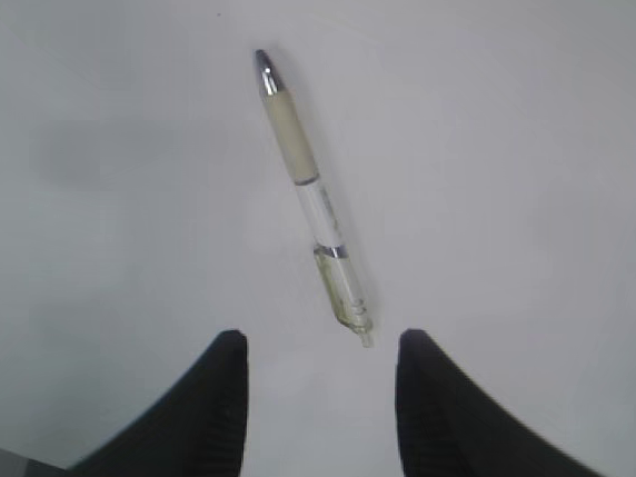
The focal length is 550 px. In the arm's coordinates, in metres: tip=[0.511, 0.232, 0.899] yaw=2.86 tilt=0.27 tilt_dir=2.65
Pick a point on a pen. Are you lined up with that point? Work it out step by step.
Pen: at (310, 195)
Going straight down, the gripper lands at: (242, 182)
Gap right in the image: about 0.027 m
Gap up in the image: about -0.005 m
Image right, in the arm's axes = (cos(yaw), sin(yaw)) = (cos(2.86), sin(2.86)) = (-0.961, 0.278)
Image up, in the arm's axes = (-sin(yaw), cos(yaw)) = (-0.278, -0.961)
Move = gap right * image right + gap up * image up = 0.027 * (-0.961, 0.278) + (-0.005) * (-0.278, -0.961) = (-0.025, 0.012) m
New position = tip + move = (0.511, 0.232) + (-0.025, 0.012) = (0.486, 0.244) m
Length of the move = sqrt((-0.025)^2 + 0.012^2) = 0.028 m
Lined up (within 0.02 m)? 0.028 >= 0.02, so no
